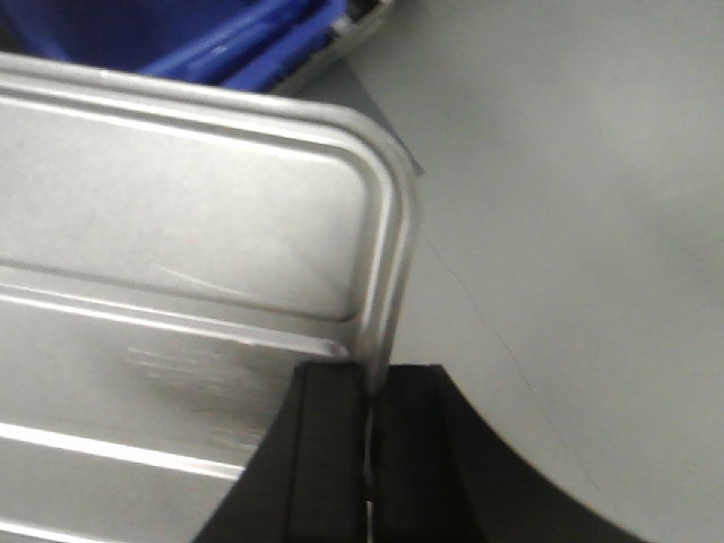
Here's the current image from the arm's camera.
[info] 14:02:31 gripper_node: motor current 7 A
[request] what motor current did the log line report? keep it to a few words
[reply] 7 A
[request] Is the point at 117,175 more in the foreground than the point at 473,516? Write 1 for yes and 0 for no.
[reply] 0
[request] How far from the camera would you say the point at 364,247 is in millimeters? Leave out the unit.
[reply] 110
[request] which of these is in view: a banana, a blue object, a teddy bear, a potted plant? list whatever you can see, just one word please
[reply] blue
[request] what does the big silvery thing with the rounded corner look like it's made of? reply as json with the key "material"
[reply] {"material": "metal"}
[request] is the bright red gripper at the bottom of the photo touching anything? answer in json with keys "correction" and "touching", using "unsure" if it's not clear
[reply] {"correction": "the gripper at the bottom is black, not red", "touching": "unsure"}
